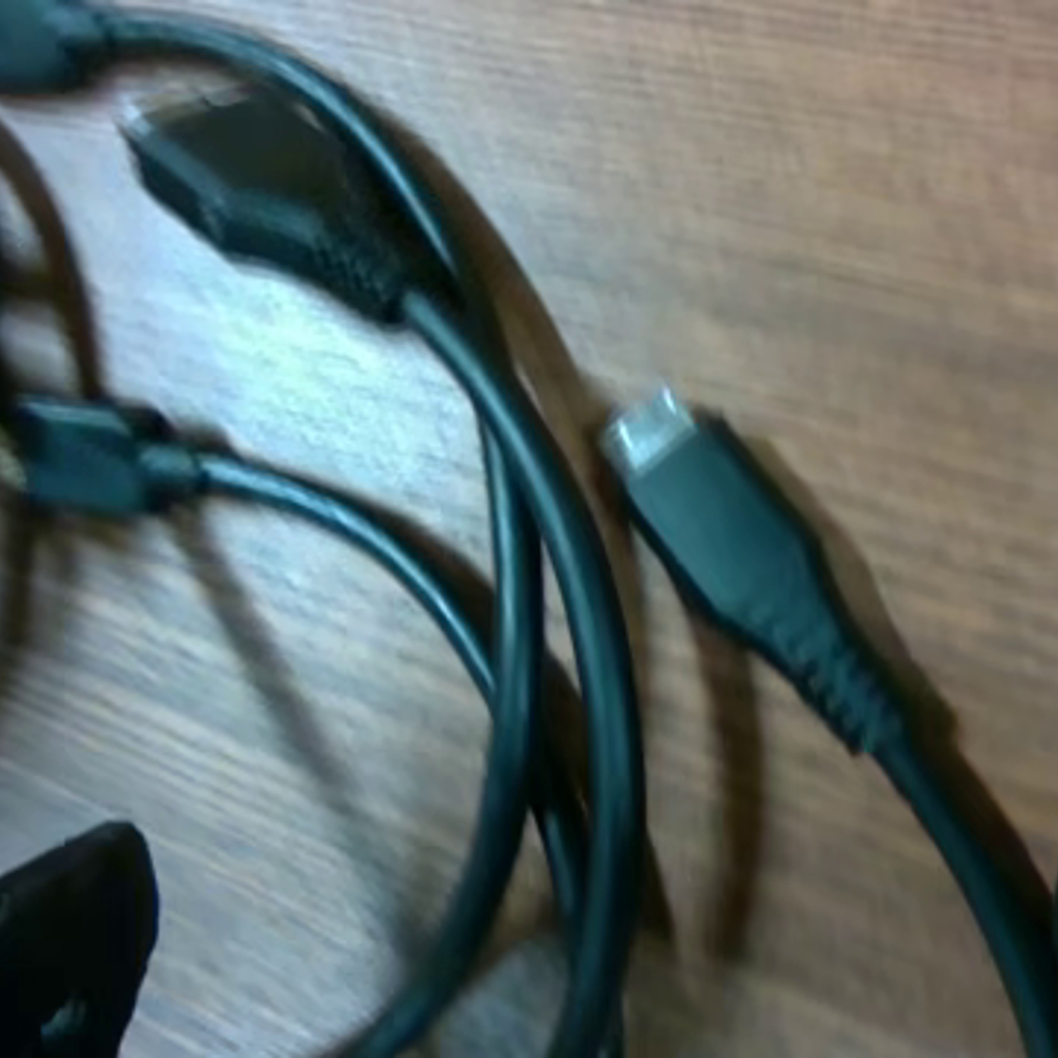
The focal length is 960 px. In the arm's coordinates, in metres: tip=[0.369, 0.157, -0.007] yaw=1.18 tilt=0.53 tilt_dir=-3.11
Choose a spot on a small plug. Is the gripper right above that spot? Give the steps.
Small plug: pixel (700, 515)
Going straight down, the gripper lands at: (638, 848)
Error right in the image ≈ 0.008 m
Error up in the image ≈ 0.037 m
Image right, in the arm's axes = (cos(yaw), sin(yaw)) = (cos(1.18), sin(1.18)) = (0.381, 0.925)
Image up, in the arm's axes = (-sin(yaw), cos(yaw)) = (-0.925, 0.381)
Move = error right × image right + error up × image up = 0.008 × (0.381, 0.925) + 0.037 × (-0.925, 0.381) = (-0.031, 0.021) m
Goal = tip + move = (0.369, 0.157) + (-0.031, 0.021) = (0.338, 0.178) m
Length of the move = √((-0.031)² + 0.021²) = 0.037 m
Lined up (within 0.02 m)? 0.037 ≥ 0.02, so no
